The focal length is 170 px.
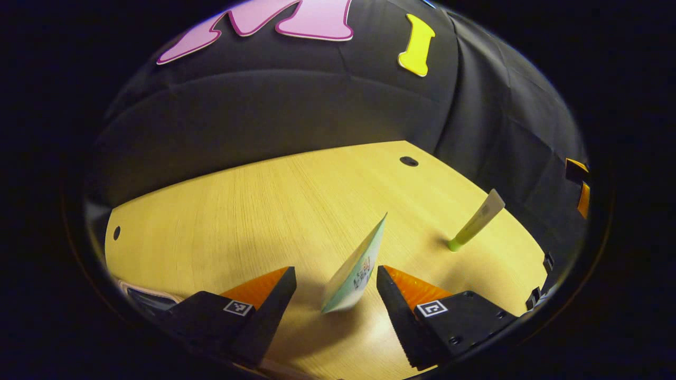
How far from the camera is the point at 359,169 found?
1.194 ft

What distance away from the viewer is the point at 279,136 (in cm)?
31.9

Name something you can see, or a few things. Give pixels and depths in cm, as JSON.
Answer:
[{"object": "pale wooden table", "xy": [275, 211], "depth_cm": 24.9}]

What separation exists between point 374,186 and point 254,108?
0.935 feet

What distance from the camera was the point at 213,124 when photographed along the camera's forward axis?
221 millimetres

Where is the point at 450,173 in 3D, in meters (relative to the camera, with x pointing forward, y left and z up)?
(0.438, -0.351, 0.069)

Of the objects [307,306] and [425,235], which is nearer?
[307,306]

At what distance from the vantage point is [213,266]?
157 millimetres

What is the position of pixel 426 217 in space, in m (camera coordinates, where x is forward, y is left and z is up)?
(0.269, -0.160, -0.050)

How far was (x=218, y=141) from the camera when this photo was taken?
253 millimetres

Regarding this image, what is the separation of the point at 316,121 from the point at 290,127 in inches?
2.24

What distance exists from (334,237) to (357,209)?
0.071m

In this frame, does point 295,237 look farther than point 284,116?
No

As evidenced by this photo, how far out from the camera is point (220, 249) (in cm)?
18.0

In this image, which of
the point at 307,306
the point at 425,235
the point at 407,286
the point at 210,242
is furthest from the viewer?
the point at 425,235

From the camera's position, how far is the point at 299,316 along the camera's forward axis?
0.430 ft

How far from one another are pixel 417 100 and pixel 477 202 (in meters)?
0.383

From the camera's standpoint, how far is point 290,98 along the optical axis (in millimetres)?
262
